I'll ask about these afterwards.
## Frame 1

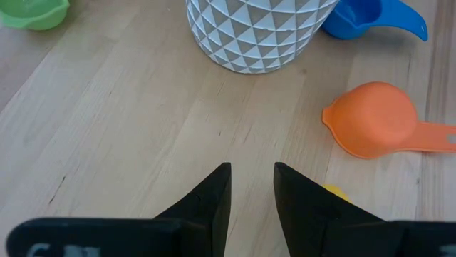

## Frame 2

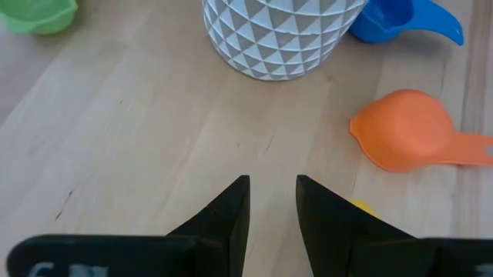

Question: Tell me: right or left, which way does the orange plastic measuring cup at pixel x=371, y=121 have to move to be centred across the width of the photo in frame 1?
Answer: Left.

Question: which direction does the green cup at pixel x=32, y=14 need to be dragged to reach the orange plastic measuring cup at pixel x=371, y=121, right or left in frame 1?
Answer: Right.

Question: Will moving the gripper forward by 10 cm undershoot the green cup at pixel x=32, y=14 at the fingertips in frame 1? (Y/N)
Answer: Y.

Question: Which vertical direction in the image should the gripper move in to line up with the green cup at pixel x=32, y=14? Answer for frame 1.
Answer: Up.

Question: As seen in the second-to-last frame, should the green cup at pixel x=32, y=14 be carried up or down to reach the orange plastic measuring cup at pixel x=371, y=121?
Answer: Down.

